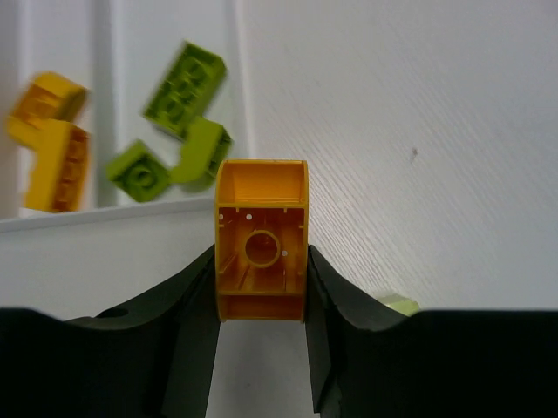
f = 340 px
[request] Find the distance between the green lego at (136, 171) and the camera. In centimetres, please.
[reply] 22.8
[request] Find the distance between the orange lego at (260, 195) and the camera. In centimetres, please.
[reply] 13.1
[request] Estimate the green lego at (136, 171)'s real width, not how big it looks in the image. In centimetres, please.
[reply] 3.6
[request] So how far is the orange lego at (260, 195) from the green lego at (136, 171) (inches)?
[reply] 5.2
